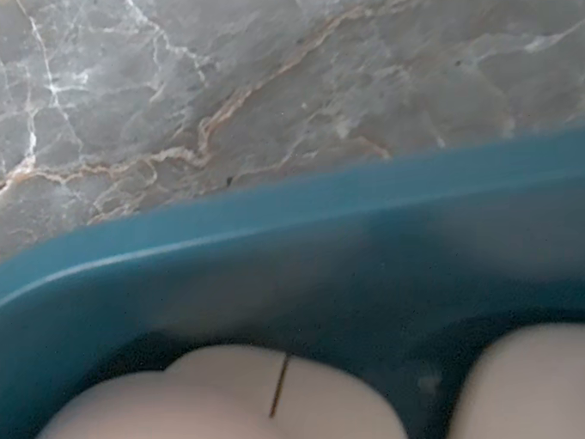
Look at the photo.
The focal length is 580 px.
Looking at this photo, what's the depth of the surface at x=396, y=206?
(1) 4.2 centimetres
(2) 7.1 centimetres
(2)
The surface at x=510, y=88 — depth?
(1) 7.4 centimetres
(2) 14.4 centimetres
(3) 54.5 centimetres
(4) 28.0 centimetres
(2)
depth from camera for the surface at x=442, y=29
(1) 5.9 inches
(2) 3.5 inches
(1)
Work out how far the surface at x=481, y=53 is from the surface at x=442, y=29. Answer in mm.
10 millimetres
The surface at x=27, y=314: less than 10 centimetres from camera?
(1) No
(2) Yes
(2)
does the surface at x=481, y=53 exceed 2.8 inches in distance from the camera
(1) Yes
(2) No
(1)
